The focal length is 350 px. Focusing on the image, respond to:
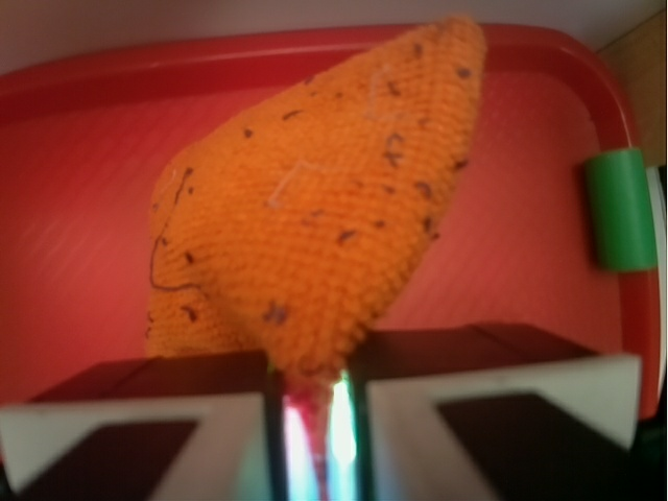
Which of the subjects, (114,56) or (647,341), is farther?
(647,341)

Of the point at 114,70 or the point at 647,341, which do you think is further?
the point at 647,341

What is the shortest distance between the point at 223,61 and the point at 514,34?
13.8 cm

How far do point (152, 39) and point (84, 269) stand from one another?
0.105m

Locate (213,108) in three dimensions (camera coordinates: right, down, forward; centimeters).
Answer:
(-4.8, -6.8, 15.7)

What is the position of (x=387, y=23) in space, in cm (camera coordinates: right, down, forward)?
(3.1, -10.3, 14.7)

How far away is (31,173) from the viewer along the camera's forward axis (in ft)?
0.484

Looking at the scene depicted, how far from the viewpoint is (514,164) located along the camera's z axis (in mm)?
176

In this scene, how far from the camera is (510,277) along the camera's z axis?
0.175 m

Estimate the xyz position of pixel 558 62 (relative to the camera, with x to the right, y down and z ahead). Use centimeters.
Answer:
(12.8, -10.3, 16.9)

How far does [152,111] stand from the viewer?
0.154 metres

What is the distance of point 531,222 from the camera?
0.177m

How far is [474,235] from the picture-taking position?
17.3 centimetres

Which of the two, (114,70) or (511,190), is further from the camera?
(511,190)

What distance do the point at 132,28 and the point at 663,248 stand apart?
12.39 inches

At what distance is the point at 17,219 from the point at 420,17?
204 millimetres

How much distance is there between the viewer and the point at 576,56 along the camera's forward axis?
0.536 ft

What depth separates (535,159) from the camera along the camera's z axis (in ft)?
0.583

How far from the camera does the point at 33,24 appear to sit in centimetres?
11.4

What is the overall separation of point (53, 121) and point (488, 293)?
0.227 m

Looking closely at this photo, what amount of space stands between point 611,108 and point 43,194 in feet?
0.961
